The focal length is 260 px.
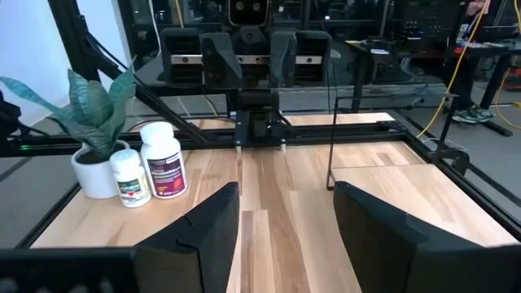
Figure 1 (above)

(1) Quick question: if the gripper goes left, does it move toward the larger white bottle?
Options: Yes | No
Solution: Yes
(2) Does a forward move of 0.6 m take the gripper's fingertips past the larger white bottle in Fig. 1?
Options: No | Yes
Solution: Yes
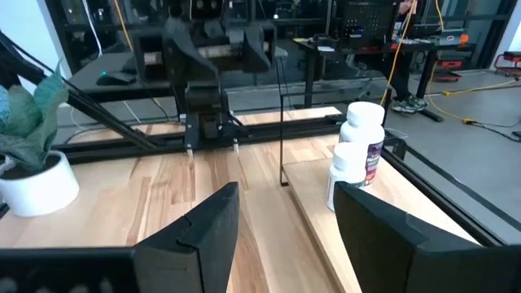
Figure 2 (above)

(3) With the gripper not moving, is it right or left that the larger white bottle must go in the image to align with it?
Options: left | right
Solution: left
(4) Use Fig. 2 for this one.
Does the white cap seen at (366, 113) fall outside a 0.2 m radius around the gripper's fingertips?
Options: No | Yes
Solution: Yes
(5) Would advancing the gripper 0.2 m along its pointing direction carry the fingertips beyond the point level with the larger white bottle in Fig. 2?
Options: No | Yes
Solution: No
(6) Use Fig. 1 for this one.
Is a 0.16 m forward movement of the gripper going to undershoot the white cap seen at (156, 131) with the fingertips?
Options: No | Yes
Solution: Yes
